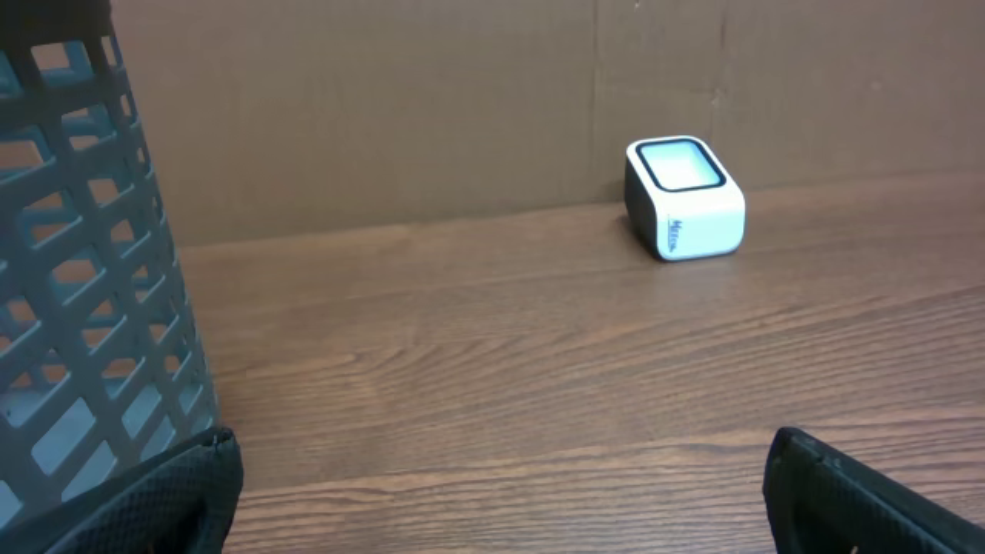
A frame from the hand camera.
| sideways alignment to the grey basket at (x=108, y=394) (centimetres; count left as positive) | 15.6 |
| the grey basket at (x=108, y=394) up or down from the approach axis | down |
